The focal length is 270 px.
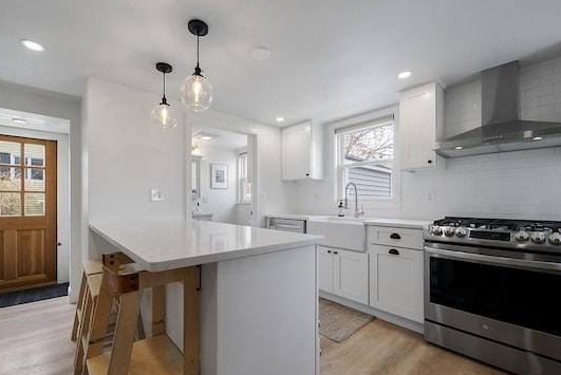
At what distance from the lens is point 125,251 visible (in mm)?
1072

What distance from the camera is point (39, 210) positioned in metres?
3.34

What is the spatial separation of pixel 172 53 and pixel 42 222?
3.08 m

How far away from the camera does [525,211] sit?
2.42 m

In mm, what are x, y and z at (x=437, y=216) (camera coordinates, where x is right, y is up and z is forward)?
(1609, -304, 2888)

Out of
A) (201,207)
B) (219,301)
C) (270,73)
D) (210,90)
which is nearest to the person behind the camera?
(219,301)

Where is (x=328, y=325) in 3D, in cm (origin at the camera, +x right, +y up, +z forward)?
(43, -129, 247)

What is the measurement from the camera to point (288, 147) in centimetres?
410

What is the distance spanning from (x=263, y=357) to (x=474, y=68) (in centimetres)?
279

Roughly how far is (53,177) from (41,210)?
0.46 metres

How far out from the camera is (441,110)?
2.77 m

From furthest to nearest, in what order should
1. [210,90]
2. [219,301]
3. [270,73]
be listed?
[270,73]
[210,90]
[219,301]

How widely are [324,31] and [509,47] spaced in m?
1.41

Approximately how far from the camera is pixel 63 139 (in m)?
3.51

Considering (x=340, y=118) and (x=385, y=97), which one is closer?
(x=385, y=97)

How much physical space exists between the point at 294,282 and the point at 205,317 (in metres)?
0.46

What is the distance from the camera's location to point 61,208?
3.46 m

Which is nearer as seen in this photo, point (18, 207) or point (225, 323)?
point (225, 323)

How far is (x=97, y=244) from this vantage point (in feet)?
7.78

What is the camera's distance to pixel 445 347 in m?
2.14

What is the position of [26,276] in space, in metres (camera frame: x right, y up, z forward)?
(-3.32, -1.16, 3.21)

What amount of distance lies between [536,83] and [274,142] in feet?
9.15

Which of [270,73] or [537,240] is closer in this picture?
[537,240]
